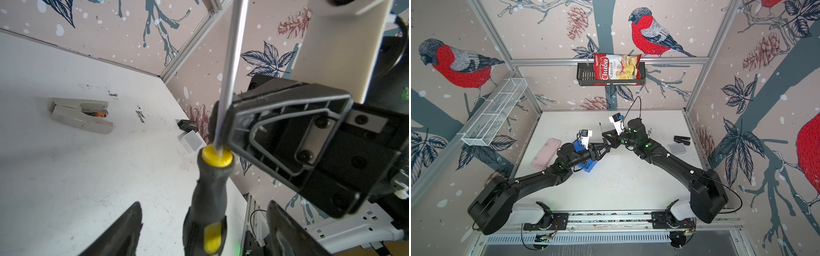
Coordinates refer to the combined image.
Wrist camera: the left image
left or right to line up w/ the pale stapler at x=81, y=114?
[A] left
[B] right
[A] left
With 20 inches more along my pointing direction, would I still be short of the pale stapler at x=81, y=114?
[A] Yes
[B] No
[B] No
